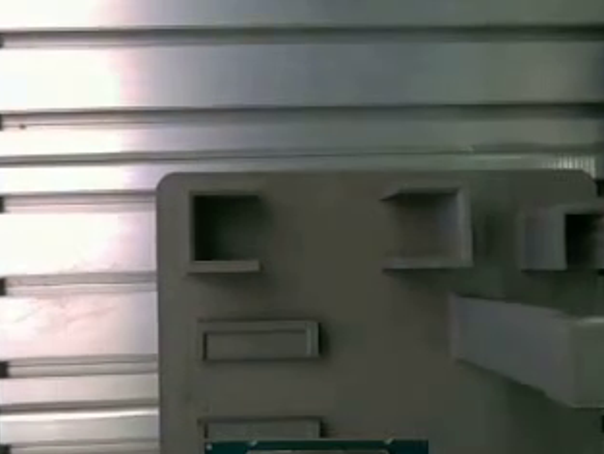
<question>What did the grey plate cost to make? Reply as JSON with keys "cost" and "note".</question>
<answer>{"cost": null, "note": "can't tell the cost from a photo"}</answer>
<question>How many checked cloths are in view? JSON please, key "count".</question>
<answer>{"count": 0}</answer>
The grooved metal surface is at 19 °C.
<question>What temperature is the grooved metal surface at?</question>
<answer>The grooved metal surface is at 19 °C.</answer>
<question>I want to know how far the point at x=93, y=431 is from the camera. Tell me briefly.</question>
<answer>365 millimetres or so.</answer>
<question>Can you tell if the plate at x=371, y=327 is more than 200 millimetres away from the camera? True or false?</question>
<answer>true</answer>
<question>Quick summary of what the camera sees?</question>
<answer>A grey fixture plate with raised holders and rectangular frames sits on a shiny, grooved metal surface, with the edge of a dark green part at the bottom.</answer>
